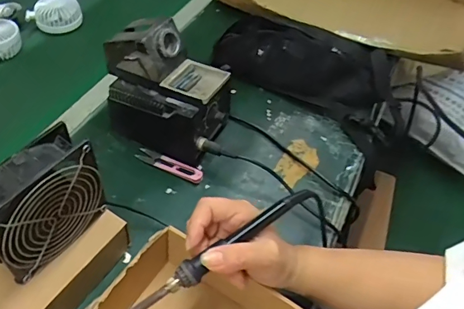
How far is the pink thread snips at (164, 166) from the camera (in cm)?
59.0
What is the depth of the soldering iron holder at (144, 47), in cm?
56.9
